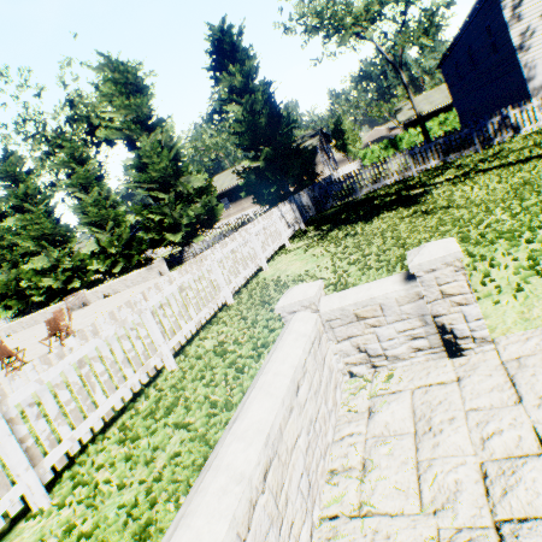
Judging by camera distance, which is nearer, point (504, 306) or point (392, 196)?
point (504, 306)

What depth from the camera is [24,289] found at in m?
30.3

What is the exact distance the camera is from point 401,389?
11.5 ft

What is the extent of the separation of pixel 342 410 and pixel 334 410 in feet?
0.45

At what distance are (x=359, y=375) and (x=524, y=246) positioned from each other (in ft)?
10.4

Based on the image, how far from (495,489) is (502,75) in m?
21.2

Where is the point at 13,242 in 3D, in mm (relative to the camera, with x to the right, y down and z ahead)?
(-19932, -2306, 29849)

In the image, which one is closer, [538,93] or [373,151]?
[538,93]

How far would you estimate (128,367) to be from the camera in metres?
5.93

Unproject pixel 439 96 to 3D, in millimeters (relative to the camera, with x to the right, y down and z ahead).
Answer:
(19602, -20416, 43436)

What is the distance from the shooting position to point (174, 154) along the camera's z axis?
24.0 meters

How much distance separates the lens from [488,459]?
250 cm

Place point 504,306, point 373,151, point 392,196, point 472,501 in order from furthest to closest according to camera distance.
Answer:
point 373,151 → point 392,196 → point 504,306 → point 472,501

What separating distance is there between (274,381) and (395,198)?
39.2 feet

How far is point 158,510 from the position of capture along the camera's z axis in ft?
11.1

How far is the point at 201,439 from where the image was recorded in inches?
163

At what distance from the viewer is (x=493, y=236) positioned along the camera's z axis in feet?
19.9

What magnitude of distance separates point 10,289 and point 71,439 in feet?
97.8

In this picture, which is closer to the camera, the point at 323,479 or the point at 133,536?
the point at 323,479

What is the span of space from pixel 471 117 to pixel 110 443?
31707mm

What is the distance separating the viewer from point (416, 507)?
2.42 m

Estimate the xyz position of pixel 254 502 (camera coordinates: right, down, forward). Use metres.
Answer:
(-0.08, 1.19, 2.10)

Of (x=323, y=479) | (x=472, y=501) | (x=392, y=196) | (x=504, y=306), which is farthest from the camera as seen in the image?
(x=392, y=196)
